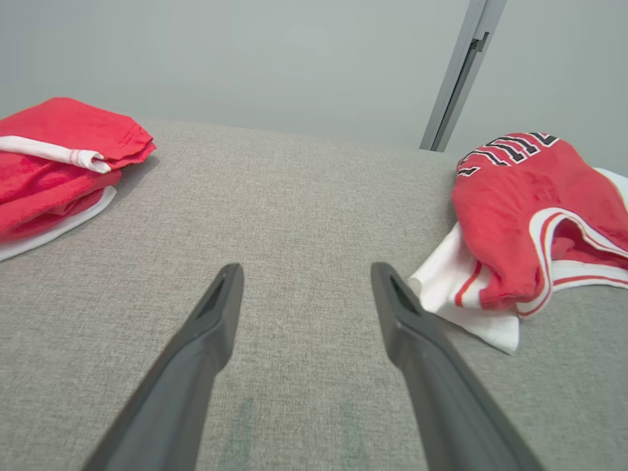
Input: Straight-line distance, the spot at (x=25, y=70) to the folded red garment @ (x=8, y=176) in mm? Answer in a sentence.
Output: It's about 582 mm.
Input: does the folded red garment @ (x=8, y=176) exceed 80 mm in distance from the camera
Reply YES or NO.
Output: YES.
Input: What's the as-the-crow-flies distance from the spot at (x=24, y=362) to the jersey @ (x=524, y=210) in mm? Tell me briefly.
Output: roughly 308 mm
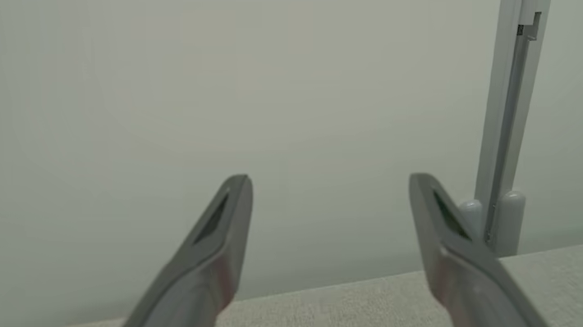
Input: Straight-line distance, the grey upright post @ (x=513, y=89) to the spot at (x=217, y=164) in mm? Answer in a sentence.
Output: It's about 358 mm.
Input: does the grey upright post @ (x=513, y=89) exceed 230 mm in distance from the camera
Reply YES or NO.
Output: YES.
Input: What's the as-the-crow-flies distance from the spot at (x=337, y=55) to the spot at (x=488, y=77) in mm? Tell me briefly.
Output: roughly 181 mm
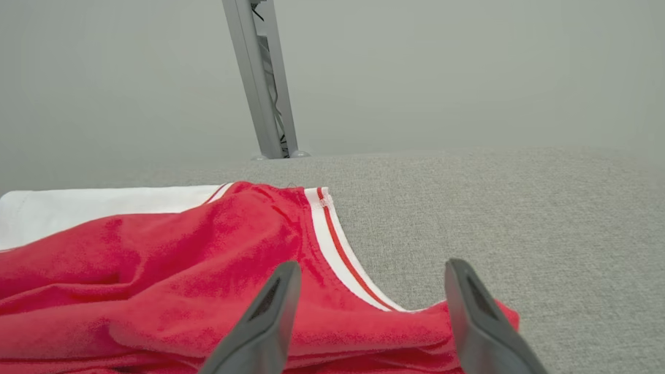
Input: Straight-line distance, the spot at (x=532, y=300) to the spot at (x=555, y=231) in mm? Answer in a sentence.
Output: It's about 69 mm.
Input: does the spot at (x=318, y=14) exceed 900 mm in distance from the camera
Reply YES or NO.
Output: NO.
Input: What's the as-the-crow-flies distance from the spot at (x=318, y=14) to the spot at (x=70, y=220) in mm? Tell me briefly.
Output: roughly 409 mm
